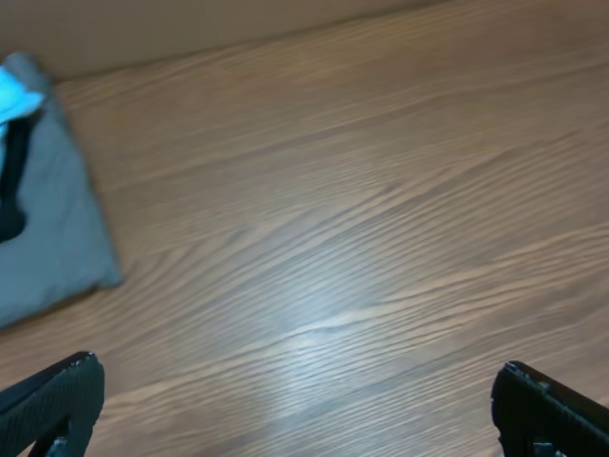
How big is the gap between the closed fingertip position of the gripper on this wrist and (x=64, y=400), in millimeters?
48

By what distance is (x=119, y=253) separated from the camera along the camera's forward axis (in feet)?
1.394

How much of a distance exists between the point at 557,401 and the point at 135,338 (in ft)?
1.280

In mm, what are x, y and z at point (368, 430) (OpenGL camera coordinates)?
(59, -188, -381)

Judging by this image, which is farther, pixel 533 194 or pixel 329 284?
pixel 533 194

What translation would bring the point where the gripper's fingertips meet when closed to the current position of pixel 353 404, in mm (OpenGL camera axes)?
(48, -132, -294)

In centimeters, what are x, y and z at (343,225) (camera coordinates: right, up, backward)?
(4.3, 0.3, -45.9)

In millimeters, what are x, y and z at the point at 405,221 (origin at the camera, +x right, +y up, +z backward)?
(114, 8, -467)

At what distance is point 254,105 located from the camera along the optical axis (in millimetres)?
510

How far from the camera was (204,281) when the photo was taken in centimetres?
42.2

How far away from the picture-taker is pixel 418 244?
1.503 feet

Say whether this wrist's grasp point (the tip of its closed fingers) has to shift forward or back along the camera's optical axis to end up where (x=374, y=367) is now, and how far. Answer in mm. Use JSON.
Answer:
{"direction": "forward", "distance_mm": 309}

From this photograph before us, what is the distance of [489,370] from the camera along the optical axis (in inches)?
16.23

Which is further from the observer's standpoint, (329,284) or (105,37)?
(105,37)

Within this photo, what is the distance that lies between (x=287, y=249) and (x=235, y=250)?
0.055 m

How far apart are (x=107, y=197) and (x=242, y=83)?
8.53 inches

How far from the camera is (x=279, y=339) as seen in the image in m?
0.406

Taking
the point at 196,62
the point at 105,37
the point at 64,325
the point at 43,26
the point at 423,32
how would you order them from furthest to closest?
1. the point at 423,32
2. the point at 196,62
3. the point at 105,37
4. the point at 43,26
5. the point at 64,325

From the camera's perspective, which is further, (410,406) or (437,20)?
(437,20)

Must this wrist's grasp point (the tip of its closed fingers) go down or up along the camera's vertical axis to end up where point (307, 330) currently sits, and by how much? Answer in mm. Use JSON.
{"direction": "down", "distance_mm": 68}

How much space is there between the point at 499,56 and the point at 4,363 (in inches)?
27.30

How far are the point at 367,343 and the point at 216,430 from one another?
0.536 feet

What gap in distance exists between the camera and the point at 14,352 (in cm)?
37.9

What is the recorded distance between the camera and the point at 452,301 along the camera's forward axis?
0.436 metres

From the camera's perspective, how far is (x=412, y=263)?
0.449 meters

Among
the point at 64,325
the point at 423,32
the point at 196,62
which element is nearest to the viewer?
the point at 64,325

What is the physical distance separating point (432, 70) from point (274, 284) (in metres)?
0.364
